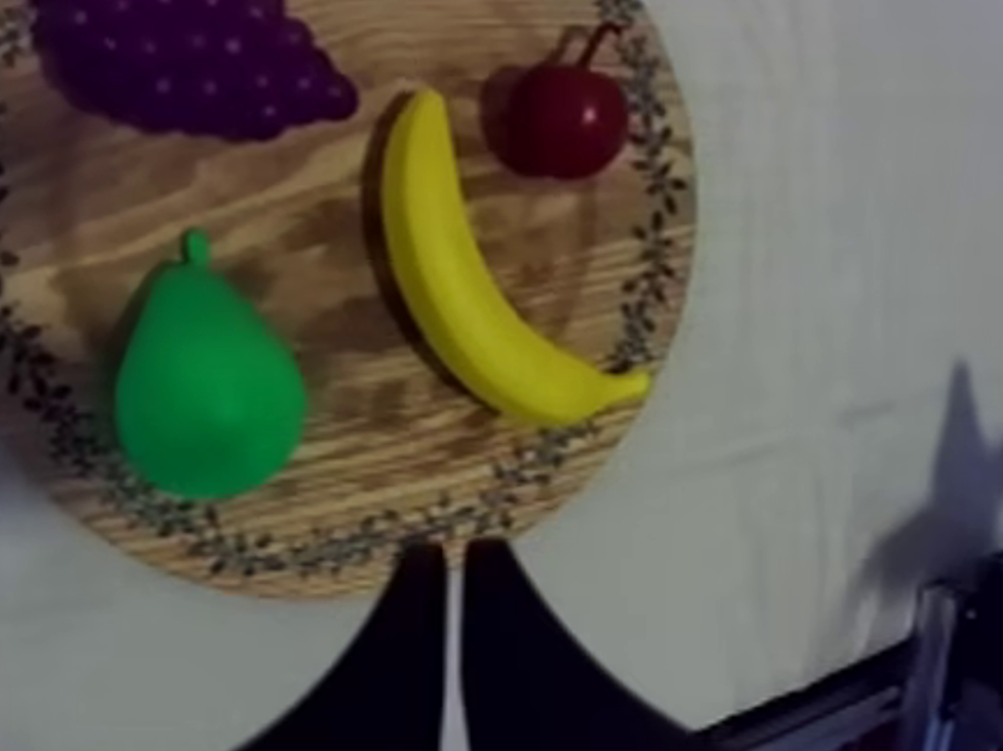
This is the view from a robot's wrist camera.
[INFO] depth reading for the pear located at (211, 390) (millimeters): 313
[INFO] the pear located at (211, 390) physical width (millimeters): 70
